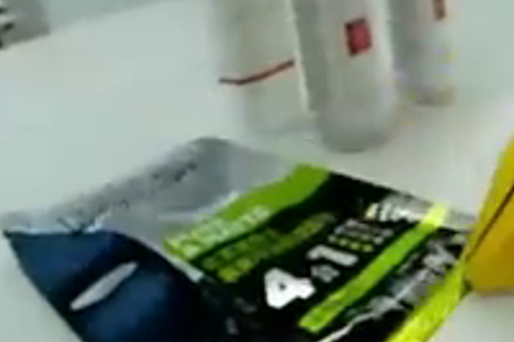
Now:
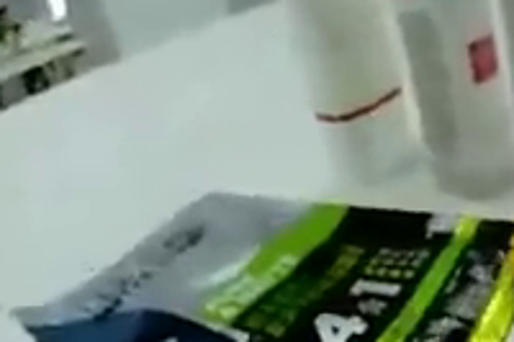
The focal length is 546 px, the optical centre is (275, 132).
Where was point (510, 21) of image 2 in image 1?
[392, 11]
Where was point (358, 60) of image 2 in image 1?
[254, 33]
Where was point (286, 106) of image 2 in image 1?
[201, 79]
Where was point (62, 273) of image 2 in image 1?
out of view
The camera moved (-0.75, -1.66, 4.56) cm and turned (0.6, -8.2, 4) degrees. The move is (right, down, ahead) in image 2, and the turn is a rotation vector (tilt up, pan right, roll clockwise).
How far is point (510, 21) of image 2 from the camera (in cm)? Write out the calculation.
Match in image 1: (392, 11)
Lens distortion: too large to triangulate
Estimated depth ≈ 22.9 cm
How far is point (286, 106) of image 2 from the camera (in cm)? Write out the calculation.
Match in image 1: (201, 79)
Lens distortion: small
With the camera's turn undone = (201, 79) rotated by (-0.6, 8.2, -4) degrees = (276, 88)
Shift in y = 88 - 106 = -18 px
Pixels from centre = 88 - 132 = -44 px
Depth = (focal length × move down - pixels from centre × move ahead) / shift = (546 × (-1.66) - (-44) × 4.56) / (-18) = (-906.36 - (-200.64)) / (-18) = -705.72 / (-18) = 39.2 cm
